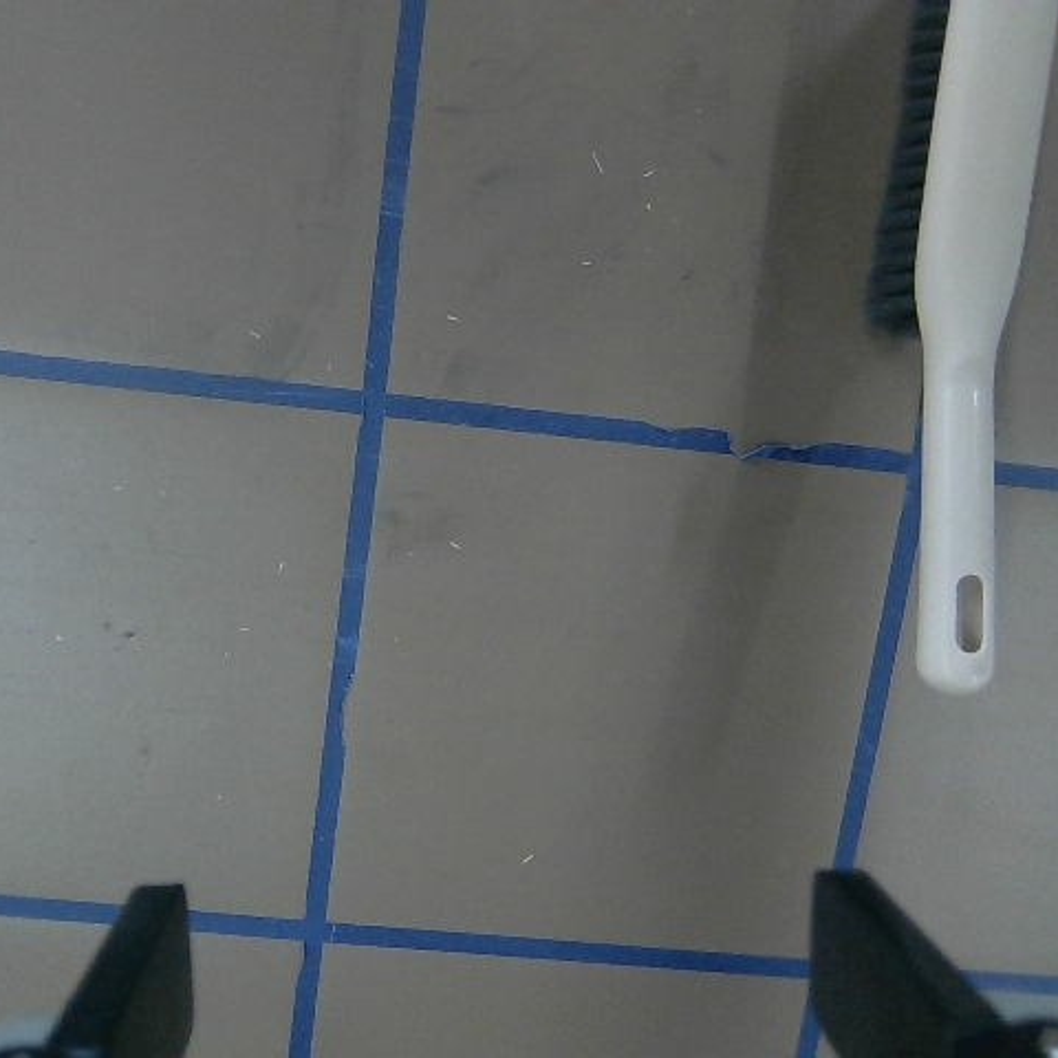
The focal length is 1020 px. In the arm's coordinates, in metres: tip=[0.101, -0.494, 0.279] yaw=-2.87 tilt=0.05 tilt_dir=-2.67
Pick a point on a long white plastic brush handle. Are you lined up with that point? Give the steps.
Long white plastic brush handle: at (997, 56)
Where the gripper would land: (415, 606)
Offset right in the image ~ 0.207 m
Offset up in the image ~ 0.202 m
Image right, in the arm's axes = (cos(yaw), sin(yaw)) = (cos(-2.87), sin(-2.87)) = (-0.963, -0.268)
Image up, in the arm's axes = (-sin(yaw), cos(yaw)) = (0.268, -0.963)
Move = offset right * image right + offset up * image up = 0.207 * (-0.963, -0.268) + 0.202 * (0.268, -0.963) = (-0.145, -0.250) m
Goal = tip + move = (0.101, -0.494) + (-0.145, -0.250) = (-0.044, -0.744) m
Length of the move = sqrt((-0.145)**2 + (-0.250)**2) = 0.289 m
Lined up (within 0.02 m)? 0.289 >= 0.02, so no
